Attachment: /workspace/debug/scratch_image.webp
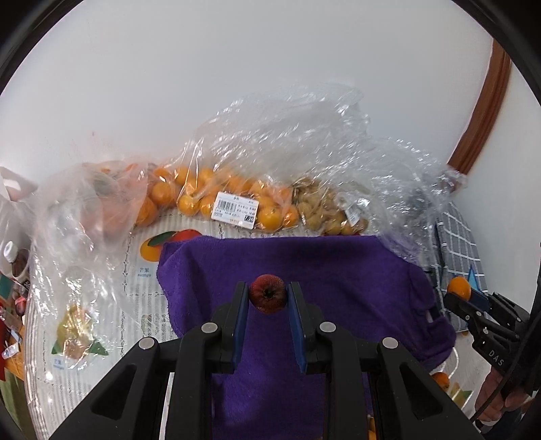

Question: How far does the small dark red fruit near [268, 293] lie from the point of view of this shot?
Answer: ~11.4 centimetres

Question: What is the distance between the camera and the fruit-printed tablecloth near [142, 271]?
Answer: ~20.9 centimetres

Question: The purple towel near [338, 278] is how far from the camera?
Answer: ~25.4 centimetres

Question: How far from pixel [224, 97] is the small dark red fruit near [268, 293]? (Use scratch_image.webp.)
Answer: ~27.4 centimetres

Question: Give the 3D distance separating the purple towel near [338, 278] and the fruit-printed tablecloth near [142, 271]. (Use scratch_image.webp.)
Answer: ~24.2 centimetres

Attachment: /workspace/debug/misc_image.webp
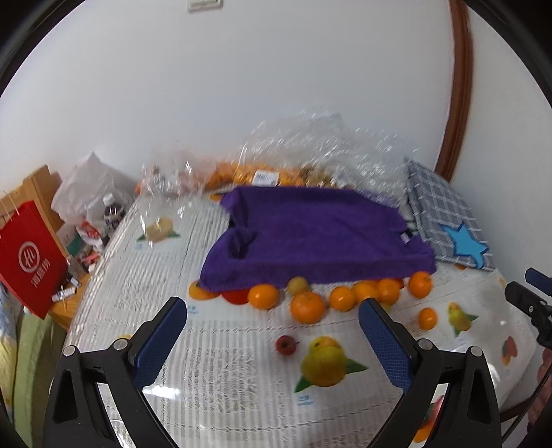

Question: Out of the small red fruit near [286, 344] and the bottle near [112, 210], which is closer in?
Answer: the small red fruit

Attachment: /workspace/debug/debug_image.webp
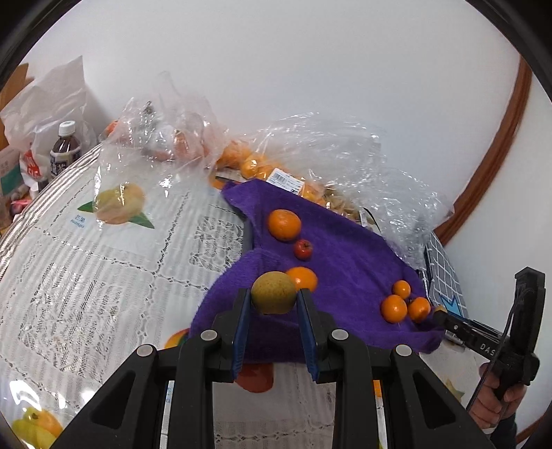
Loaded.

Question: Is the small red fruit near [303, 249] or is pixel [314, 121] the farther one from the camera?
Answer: pixel [314, 121]

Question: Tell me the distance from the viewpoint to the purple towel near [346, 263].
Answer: ~30.1 centimetres

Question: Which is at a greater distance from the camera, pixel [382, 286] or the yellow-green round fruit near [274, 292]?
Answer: pixel [382, 286]

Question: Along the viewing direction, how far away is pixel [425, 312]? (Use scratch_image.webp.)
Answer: ~22.7 centimetres

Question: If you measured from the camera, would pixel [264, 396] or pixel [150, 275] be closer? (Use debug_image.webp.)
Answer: pixel [264, 396]

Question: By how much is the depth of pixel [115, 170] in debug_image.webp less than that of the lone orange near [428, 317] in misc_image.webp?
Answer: 4.7 centimetres

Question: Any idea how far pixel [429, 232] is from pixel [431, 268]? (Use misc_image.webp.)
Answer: ~10.2 centimetres

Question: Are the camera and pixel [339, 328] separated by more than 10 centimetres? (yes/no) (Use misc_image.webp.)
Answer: yes

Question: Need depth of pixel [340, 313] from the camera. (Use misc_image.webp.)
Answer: ~25.4 centimetres

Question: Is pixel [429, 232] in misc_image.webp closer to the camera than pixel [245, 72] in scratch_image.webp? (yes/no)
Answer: no

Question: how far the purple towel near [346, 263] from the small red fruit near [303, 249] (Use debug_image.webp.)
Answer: ~9.6 centimetres

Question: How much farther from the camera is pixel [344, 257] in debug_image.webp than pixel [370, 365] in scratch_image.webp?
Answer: 24.8 centimetres

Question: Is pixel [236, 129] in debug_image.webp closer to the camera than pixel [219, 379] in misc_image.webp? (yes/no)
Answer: no

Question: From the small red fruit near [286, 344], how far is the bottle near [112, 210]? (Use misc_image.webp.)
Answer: ~47.1 centimetres

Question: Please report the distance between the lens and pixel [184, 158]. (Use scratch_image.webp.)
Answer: ~25.0 centimetres

